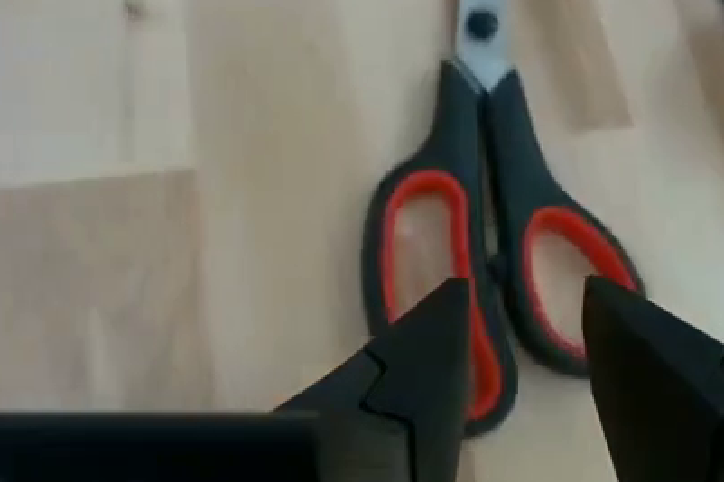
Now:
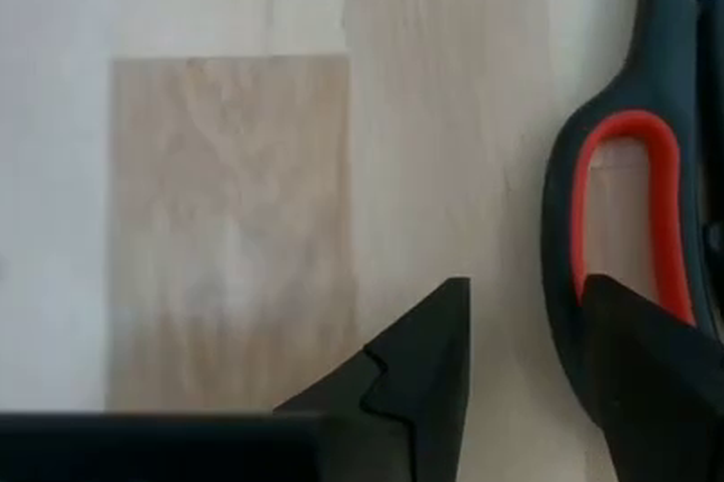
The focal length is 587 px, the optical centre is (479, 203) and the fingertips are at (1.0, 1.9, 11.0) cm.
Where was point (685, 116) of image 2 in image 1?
[472, 181]
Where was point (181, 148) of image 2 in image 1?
[47, 261]
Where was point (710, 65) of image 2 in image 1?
[489, 143]
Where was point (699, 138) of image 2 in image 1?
[483, 197]
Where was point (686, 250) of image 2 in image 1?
[478, 277]
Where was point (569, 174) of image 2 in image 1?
[382, 227]
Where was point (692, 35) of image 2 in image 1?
[474, 121]
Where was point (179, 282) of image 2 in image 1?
[46, 379]
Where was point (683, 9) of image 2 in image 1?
[467, 102]
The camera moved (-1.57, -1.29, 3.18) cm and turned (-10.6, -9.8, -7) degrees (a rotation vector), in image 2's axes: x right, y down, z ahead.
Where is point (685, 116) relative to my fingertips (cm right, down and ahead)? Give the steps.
Same point in image 1: (472, 181)
Lens distortion: small
Corrected for the turn = (472, 181) rotated by (10.6, 9.8, 7) degrees = (584, 75)
Parallax in x = 584 - 685 = -101 px
Pixels from centre = 584 - 479 = 105 px
Depth = (focal length × move right - pixels from centre × move ahead) / parallax = (587 × (-1.57) - 105 × 3.18) / (-101) = (-921.59 - 333.9) / (-101) = -1255.49 / (-101) = 12.4 cm
Right of the camera = (x - centre x) × depth / focal length = (685 - 479) × 12.4 / 587 = 4.4 cm
Down from the camera = (y - centre y) × depth / focal length = (116 - 203) × 12.4 / 587 = -1.8 cm
From the fingertips = (right, down, depth) - fingertips = (4.4, -1.8, 12.4) - (1.0, 1.9, 11.0) = (3.4, -3.7, 1.4) cm
Between the fingers? no
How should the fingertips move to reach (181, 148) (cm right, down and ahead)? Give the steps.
Same point in image 1: (47, 261)
Lens distortion: small
Corrected for the turn = (47, 261) rotated by (10.6, 9.8, 7) degrees = (186, 109)
Parallax in y = 109 - 148 = -39 px
Pixels from centre = 109 - 203 = -94 px
Depth = (focal length × move down - pixels from centre × move ahead) / parallax = (587 × (-1.29) - (-94) × 3.18) / (-39) = (-757.23 - (-298.92)) / (-39) = -458.31 / (-39) = 11.8 cm
Right of the camera = (x - centre x) × depth / focal length = (181 - 479) × 11.8 / 587 = -6.0 cm
Down from the camera = (y - centre y) × depth / focal length = (148 - 203) × 11.8 / 587 = -1.1 cm
From the fingertips = (right, down, depth) - fingertips = (-6.0, -1.1, 11.8) - (1.0, 1.9, 11.0) = (-7.0, -3.0, 0.8) cm
Between the fingers? no
